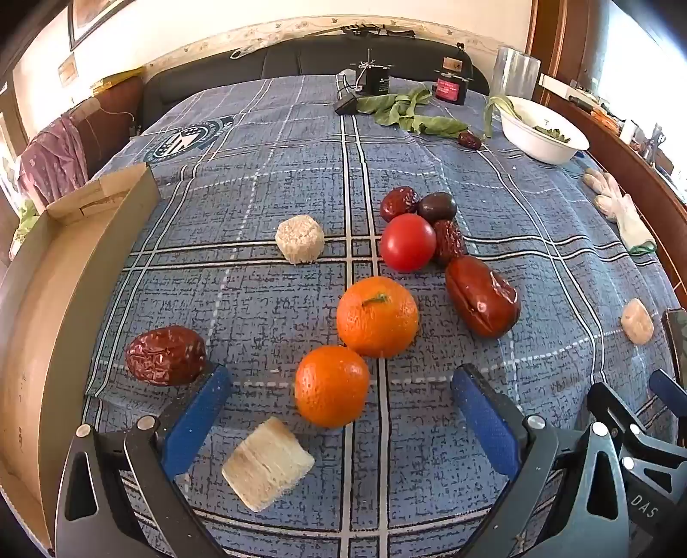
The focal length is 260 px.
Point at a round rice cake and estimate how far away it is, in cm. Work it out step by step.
Location: (299, 238)
Opposite edges: (290, 217), (311, 262)
Span in pixels = √((311 − 290)² + (262 − 217)²) = 50 px
True span ≈ 2.9 cm
Distance from the camera = focal length × true span ÷ span in pixels = 260 × 2.9 ÷ 50 = 15.1 cm
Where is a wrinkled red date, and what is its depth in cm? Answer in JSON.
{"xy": [166, 355], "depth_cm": 9.4}
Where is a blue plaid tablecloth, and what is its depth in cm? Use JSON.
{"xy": [266, 180], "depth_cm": 19.6}
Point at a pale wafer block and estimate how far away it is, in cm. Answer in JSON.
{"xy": [267, 465], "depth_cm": 6.8}
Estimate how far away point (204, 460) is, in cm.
8.6
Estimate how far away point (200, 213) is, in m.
0.18
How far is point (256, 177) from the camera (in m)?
0.20
